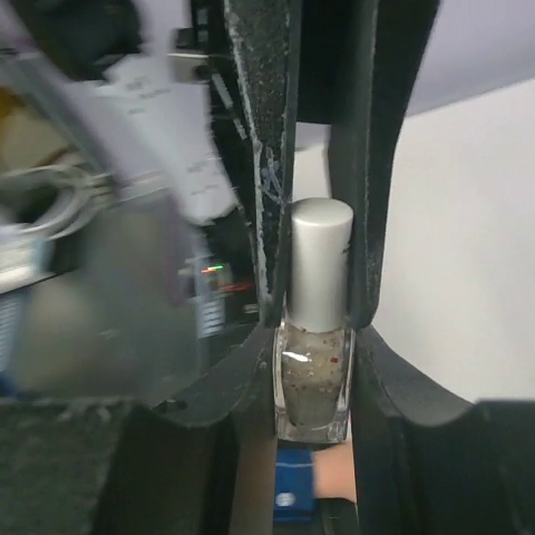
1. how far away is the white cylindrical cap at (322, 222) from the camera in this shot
Somewhere near 9 cm.
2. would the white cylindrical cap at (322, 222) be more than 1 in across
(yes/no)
No
